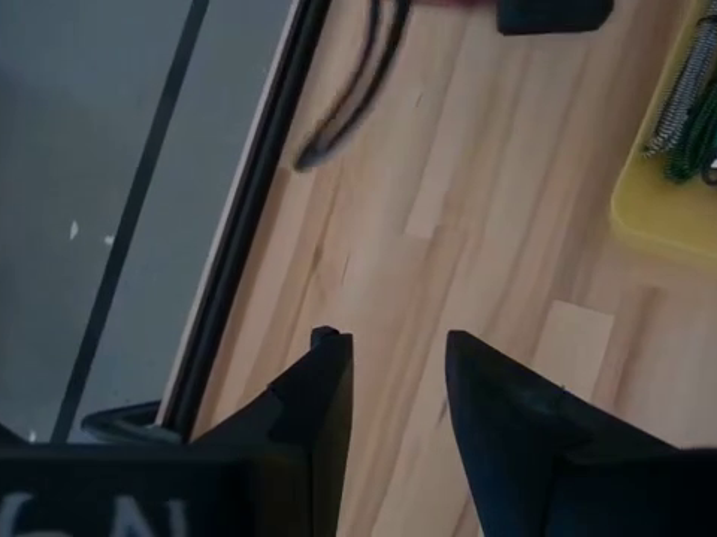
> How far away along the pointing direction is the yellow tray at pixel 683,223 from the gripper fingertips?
214mm.
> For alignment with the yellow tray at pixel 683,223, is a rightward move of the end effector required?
Yes.
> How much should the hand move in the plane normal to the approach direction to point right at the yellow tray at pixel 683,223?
Right by 201mm, then down by 21mm.
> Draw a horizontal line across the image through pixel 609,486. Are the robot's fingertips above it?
Yes.
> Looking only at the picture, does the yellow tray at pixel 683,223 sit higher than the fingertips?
Yes.
